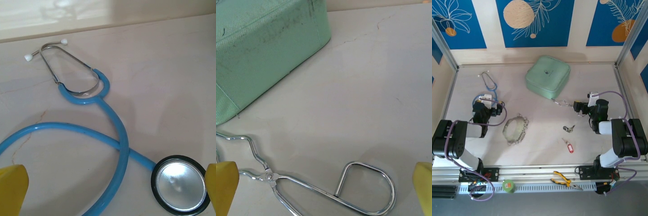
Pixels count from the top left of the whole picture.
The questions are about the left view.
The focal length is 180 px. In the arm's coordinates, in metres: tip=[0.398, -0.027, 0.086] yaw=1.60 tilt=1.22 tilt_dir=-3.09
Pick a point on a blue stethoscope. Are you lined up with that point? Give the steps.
Blue stethoscope: at (124, 143)
Where the gripper would land if it went straight down: (122, 210)
Error right in the image: about 0.005 m
Error up in the image: about 0.056 m
Image right, in the arm's axes = (cos(yaw), sin(yaw)) = (cos(1.60), sin(1.60)) = (-0.029, 1.000)
Image up, in the arm's axes = (-sin(yaw), cos(yaw)) = (-1.000, -0.029)
Move = error right * image right + error up * image up = 0.005 * (-0.029, 1.000) + 0.056 * (-1.000, -0.029) = (-0.056, 0.003) m
Goal = tip + move = (0.398, -0.027) + (-0.056, 0.003) = (0.342, -0.024) m
Length of the move = sqrt((-0.056)^2 + 0.003^2) = 0.056 m
Lined up (within 0.02 m)? 0.056 >= 0.02, so no
